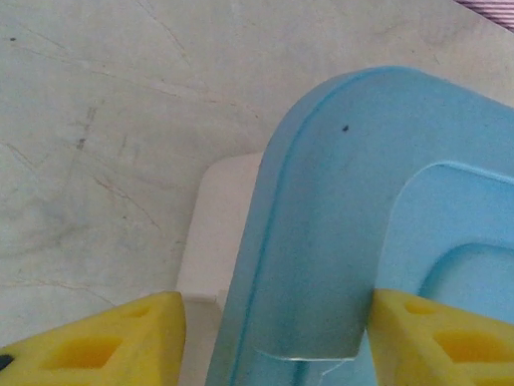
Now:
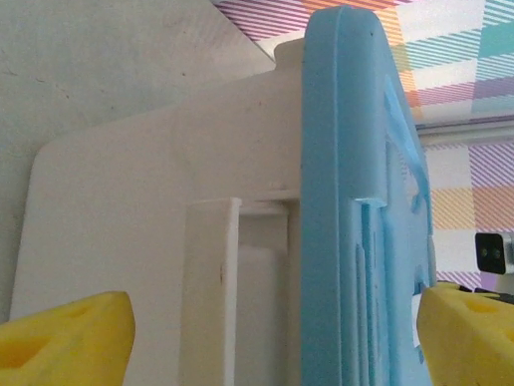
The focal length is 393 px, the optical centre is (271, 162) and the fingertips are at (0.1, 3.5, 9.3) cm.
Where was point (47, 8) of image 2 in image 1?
[246, 42]
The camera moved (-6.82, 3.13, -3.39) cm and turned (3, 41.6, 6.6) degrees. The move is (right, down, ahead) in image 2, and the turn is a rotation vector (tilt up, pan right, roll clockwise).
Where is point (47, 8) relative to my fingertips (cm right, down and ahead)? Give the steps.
Match in image 1: (246, 42)
Lens distortion: small
With the camera's turn undone = (246, 42) rotated by (-3, -41.6, -6.6) degrees = (-143, 45)
Parallax in x = -143 - 47 = -190 px
Pixels from centre = -143 - 271 = -414 px
Depth = (focal length × move right - pixels from centre × move ahead) / parallax = (393 × (-6.82) - (-414) × (-3.39)) / (-190) = (-2680.26 - 1403.46) / (-190) = -4083.72 / (-190) = 21.5 cm
Right of the camera ≈ -12.4 cm
Down from the camera ≈ -8.5 cm
From the fingertips = (right, down, depth) - fingertips = (-12.4, -8.5, 21.5) - (0.1, 3.5, 9.3) = (-12.5, -12.0, 12.2) cm
Between the fingers? no
